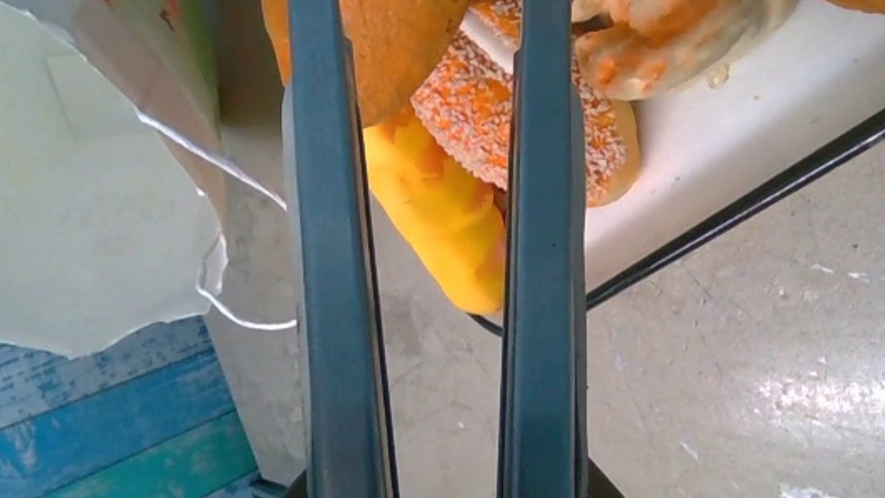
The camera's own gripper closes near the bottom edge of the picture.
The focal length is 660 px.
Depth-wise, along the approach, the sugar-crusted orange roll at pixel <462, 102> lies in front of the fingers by 143 mm.
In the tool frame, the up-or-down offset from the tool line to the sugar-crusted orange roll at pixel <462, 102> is 21 mm up.
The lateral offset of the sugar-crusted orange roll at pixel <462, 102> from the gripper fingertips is 3 mm to the right.
